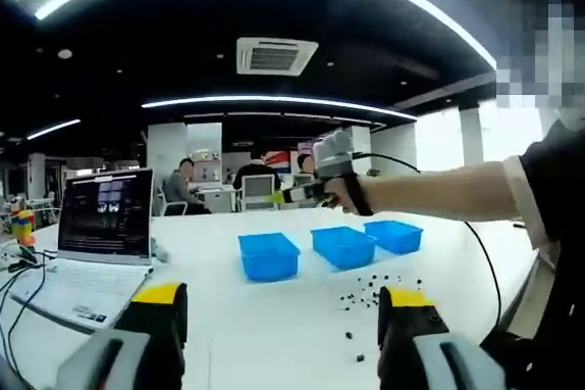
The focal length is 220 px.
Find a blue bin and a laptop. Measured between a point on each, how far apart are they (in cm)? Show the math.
Blue bin: pixel (269, 257), depth ≈ 41.8 cm
Laptop: pixel (100, 267), depth ≈ 35.9 cm
Difference across the image ≈ 41.1 cm
Depth difference = 41.8 - 35.9 = 5.9 cm
Straight-line distance = √(difference across the image² + depth difference²) = √(41.1² + 5.9²) = 41.5 cm
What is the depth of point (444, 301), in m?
0.239
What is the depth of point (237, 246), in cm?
63.8
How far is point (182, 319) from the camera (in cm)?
8.6
